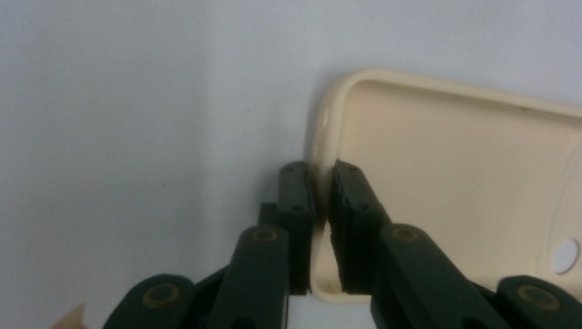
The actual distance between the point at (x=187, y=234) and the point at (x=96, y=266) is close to 1.3 inches.
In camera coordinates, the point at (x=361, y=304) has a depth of 4.5 inches.
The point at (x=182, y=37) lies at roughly 3.7 inches from the camera.
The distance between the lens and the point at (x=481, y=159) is 4.1 inches.
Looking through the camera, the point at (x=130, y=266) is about 4.2 inches away.
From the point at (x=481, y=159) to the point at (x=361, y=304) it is 2.7 inches.
